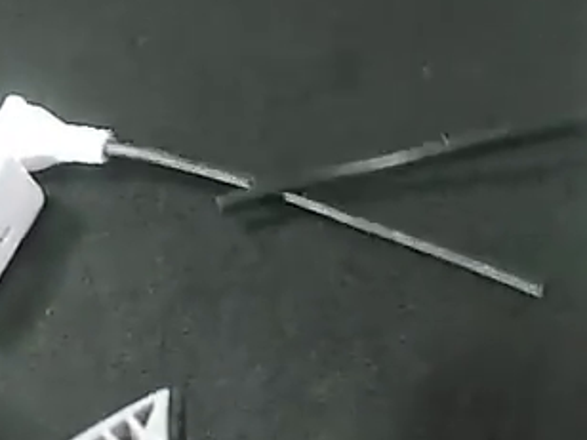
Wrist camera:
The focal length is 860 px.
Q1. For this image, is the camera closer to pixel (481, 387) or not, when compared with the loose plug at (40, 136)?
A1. Yes

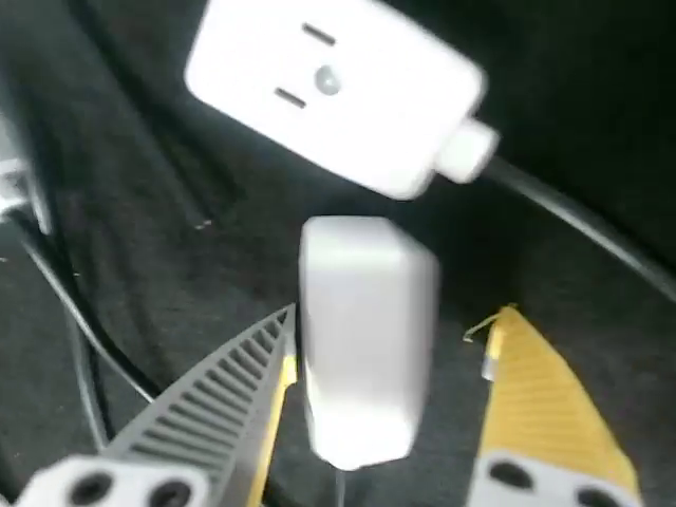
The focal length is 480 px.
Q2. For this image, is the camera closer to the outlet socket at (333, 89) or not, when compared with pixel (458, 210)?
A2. Yes

